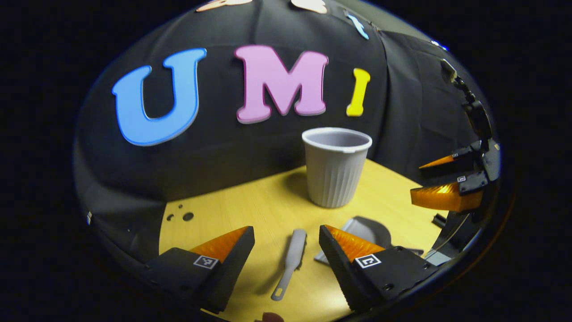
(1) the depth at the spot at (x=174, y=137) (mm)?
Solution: 306 mm
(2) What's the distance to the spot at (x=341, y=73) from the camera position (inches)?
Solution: 17.3 in
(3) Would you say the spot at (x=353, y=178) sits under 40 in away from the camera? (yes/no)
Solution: Yes
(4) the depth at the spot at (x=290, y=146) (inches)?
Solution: 20.7 in
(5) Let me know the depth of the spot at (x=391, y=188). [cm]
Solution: 54.1 cm
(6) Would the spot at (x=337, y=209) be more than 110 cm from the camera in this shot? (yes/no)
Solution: No
